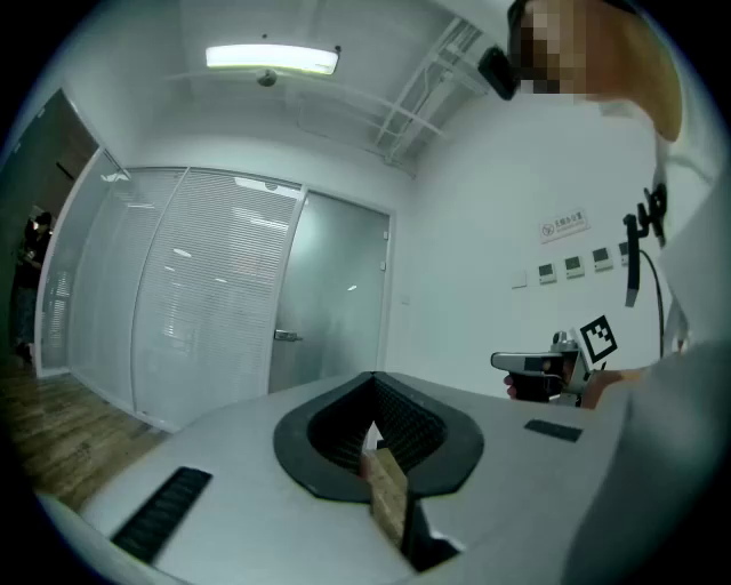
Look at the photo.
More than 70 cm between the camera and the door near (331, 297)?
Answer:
yes
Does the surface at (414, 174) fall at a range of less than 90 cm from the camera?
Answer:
no
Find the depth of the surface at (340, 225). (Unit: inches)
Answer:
around 57.6 in
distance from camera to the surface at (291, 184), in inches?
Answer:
around 51.2 in
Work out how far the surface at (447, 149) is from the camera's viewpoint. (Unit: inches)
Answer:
around 53.5 in
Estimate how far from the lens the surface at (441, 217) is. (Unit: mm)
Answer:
around 1355 mm
